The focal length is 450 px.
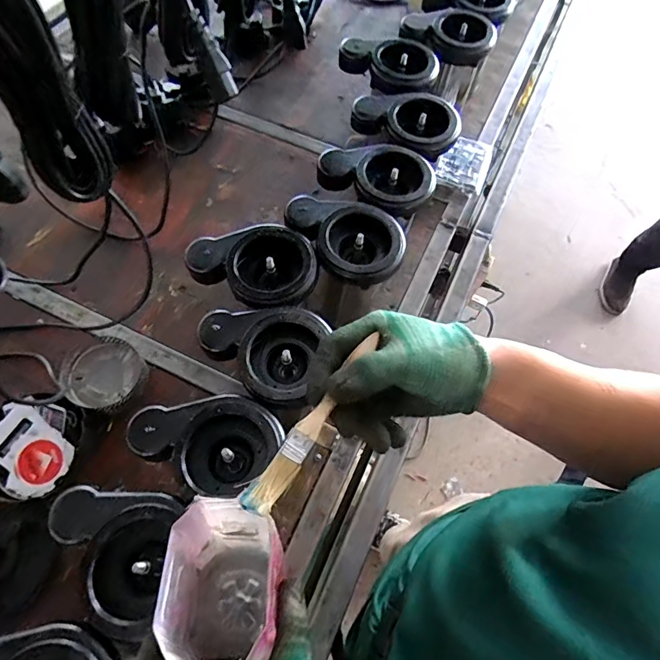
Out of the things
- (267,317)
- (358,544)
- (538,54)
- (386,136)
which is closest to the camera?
(267,317)

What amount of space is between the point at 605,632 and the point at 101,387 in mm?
644

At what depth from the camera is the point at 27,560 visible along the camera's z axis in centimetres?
57.5

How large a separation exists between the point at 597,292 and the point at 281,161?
1292 millimetres

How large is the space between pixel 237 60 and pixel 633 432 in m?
0.94

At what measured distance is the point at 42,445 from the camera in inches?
24.07

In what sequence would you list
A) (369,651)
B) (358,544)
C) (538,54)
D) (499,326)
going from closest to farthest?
(369,651) < (358,544) < (499,326) < (538,54)

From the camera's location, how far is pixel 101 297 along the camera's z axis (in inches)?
29.38

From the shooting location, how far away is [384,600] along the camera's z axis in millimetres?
446

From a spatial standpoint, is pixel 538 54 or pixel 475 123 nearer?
pixel 475 123

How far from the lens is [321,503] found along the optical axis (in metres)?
0.63

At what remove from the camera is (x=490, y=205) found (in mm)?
859

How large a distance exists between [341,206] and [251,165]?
0.35 metres

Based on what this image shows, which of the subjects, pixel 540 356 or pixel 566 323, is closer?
pixel 540 356

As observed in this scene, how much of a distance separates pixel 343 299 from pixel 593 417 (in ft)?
1.40

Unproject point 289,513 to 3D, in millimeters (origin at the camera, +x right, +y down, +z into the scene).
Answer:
(-55, 251, 617)

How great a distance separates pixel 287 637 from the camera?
0.975 feet

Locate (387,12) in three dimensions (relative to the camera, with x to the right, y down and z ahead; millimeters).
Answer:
(138, -758, 1073)

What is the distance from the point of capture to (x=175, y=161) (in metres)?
0.85

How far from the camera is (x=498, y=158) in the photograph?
185.4cm

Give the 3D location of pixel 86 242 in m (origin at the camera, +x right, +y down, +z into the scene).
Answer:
(-0.419, -0.151, 0.775)

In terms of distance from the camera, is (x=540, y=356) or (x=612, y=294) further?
(x=612, y=294)

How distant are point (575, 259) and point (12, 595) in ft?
6.21
